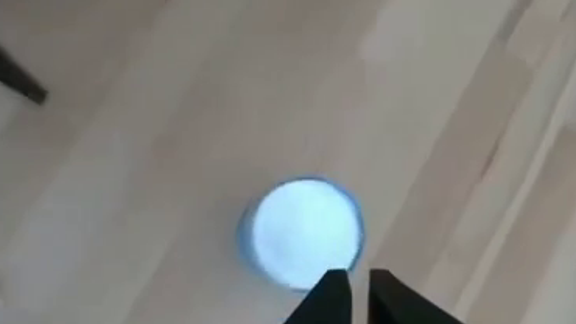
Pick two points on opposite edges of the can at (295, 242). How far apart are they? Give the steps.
Actual size: about 6.6 cm
Opposite edges: (264, 274), (346, 193)
Apparent size = sqrt((346 - 264)^2 + (274 - 193)^2) = 115 px
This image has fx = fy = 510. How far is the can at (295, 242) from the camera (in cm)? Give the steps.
Distance = focal length * actual size / apparent size = 510 * 6.6 / 115 = 29.3 cm
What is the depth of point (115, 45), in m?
0.37
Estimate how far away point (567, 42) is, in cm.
44.5
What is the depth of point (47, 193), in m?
0.35
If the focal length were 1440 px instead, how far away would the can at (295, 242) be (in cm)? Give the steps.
Distance = focal length * actual size / apparent size = 1440 * 6.6 / 115 = 82.6 cm
